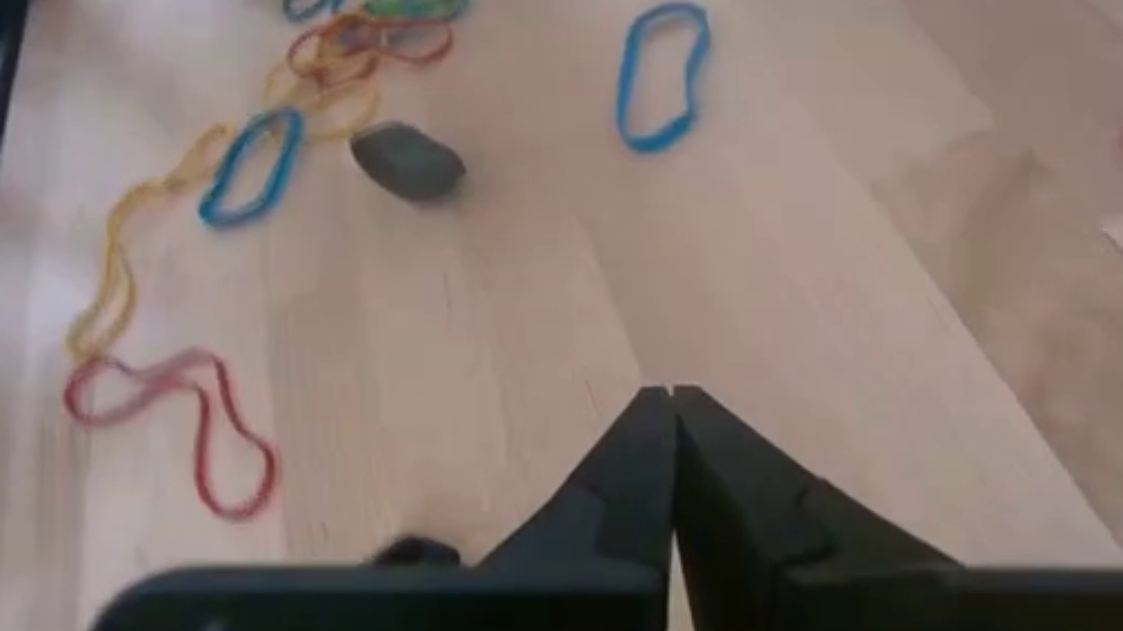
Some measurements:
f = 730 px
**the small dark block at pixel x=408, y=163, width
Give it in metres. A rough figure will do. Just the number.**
0.03

